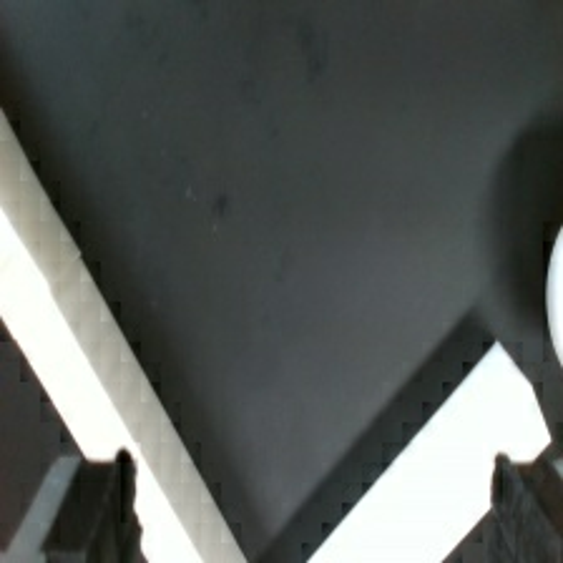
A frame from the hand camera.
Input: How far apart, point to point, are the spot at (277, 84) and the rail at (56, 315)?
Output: 11.1 cm.
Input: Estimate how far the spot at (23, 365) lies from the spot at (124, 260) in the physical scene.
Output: 6.2 cm.
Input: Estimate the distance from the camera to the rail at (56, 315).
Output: 16.8 cm.
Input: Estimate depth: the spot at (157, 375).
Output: 20.6 cm.
